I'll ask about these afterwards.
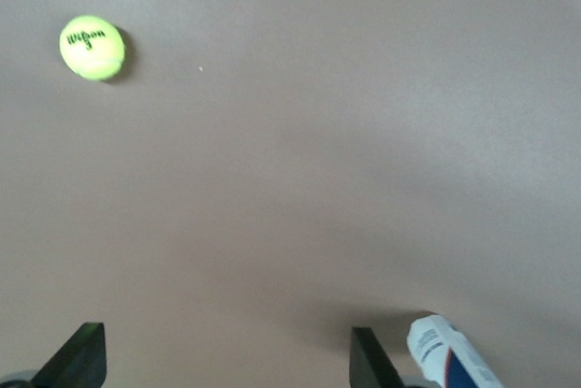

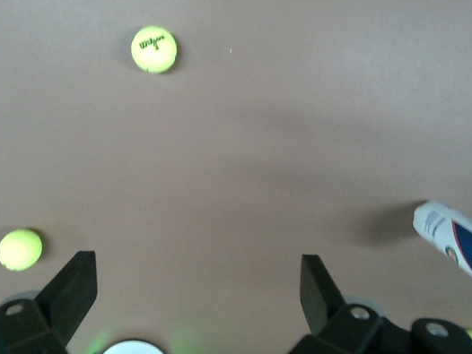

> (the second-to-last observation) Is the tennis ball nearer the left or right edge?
Left
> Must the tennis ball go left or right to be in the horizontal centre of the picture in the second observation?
Right
